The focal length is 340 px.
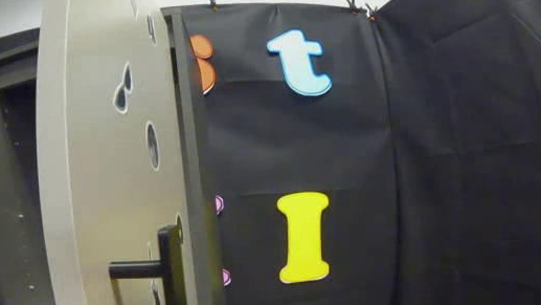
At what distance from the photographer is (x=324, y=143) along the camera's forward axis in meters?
0.97

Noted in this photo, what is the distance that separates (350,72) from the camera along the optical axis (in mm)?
1028

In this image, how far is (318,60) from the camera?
3.312 feet

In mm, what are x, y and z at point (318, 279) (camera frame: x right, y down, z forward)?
(156, 406, 907)

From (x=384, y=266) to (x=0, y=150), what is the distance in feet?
3.45

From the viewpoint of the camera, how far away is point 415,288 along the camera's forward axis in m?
0.87

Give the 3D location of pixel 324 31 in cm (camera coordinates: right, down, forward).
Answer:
(19.9, -44.8, 104.5)

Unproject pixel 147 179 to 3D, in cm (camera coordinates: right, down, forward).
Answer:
(-8.3, 2.0, 21.5)

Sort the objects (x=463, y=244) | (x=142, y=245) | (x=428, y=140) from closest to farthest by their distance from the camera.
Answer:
(x=142, y=245) < (x=463, y=244) < (x=428, y=140)

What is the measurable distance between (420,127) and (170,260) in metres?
0.93

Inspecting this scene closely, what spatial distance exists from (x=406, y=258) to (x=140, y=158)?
94.9cm

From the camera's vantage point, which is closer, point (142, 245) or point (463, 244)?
point (142, 245)

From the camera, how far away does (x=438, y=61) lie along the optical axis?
0.82 meters

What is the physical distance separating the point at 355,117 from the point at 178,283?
94.4 centimetres

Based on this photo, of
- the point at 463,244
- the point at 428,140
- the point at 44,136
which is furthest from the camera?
the point at 428,140

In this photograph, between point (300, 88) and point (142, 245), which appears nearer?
point (142, 245)

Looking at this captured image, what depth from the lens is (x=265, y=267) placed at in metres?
0.88

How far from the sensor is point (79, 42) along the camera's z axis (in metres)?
0.12

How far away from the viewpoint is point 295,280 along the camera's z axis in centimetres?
89.2

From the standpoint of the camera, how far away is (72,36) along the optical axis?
0.378ft

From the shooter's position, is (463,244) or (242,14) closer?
(463,244)

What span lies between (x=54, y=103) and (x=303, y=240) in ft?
2.89

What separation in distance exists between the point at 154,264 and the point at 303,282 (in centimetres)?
86.5
